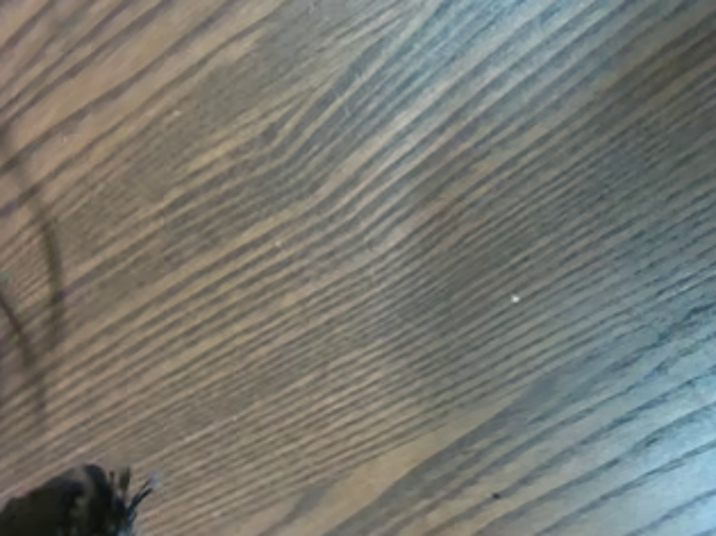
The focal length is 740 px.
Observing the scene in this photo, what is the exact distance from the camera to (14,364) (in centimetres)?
25.1

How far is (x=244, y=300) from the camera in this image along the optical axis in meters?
0.209

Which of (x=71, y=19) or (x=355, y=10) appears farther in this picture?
(x=71, y=19)

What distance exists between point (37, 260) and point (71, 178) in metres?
0.031

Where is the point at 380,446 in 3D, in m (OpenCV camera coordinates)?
(0.007, 0.050, 0.210)

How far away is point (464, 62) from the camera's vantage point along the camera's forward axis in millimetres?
163

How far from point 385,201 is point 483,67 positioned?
0.041m

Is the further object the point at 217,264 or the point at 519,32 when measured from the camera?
the point at 217,264

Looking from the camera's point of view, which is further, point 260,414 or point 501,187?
point 260,414

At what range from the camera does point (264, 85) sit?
18.3 cm

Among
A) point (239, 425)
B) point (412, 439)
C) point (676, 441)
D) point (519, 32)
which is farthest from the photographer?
point (239, 425)

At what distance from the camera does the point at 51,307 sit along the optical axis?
0.776ft

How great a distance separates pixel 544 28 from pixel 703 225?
5.6 cm

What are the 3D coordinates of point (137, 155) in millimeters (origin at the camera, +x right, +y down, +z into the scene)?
(-58, -30, 205)

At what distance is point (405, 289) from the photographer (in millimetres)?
189

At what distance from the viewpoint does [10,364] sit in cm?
25.2

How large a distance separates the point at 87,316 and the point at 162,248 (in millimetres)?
38

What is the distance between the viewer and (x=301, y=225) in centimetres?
19.4

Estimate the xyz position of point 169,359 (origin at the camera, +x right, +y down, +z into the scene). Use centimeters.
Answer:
(-5.4, 2.7, 22.7)

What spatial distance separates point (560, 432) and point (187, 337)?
0.109 metres

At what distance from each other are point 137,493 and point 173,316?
7.1 centimetres

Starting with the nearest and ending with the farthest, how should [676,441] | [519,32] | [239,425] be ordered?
1. [519,32]
2. [676,441]
3. [239,425]

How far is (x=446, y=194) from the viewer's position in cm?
17.6
